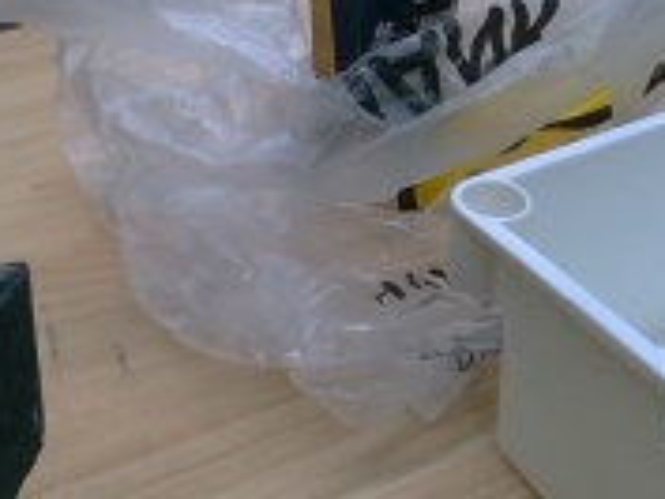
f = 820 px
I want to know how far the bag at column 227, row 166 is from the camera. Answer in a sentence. It's roughly 0.215 m from the lens.
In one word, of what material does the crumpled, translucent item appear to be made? Plastic
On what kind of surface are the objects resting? The objects are resting on a light-coloured surface with a wood grain.
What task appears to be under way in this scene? The task cannot be determined with certainty, but it may involve packing or unpacking items.
